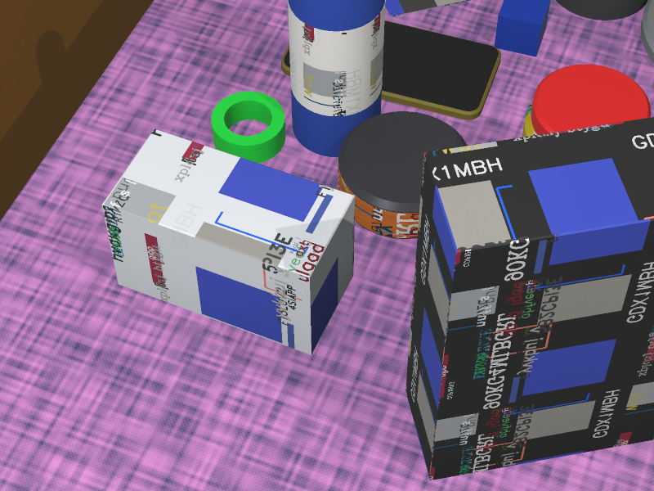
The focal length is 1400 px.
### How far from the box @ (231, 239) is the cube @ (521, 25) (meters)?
0.301

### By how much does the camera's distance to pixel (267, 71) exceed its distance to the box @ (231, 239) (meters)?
0.192

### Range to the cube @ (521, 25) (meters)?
0.970

